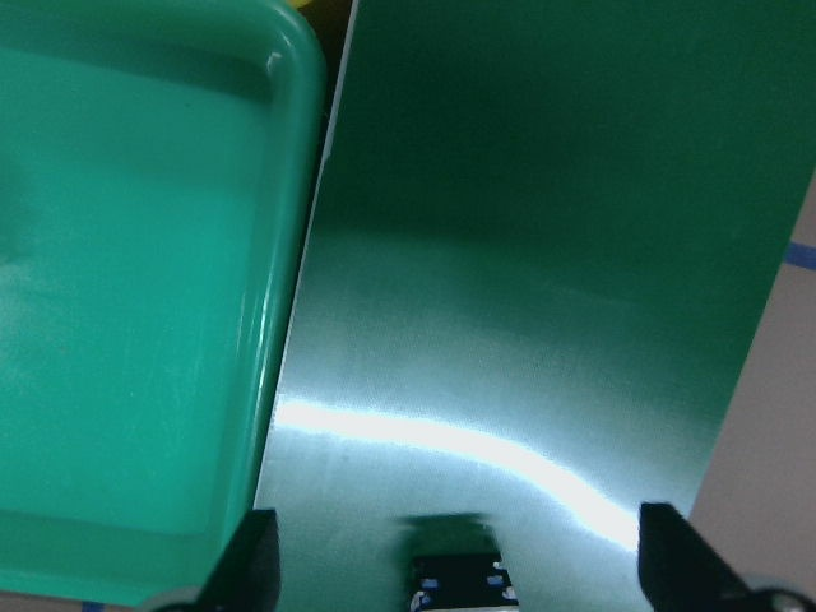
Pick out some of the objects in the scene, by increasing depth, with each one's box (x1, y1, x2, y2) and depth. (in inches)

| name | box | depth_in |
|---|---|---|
| green board | [258, 0, 816, 612] | 7.3 |
| green plastic tray | [0, 0, 324, 604] | 9.0 |

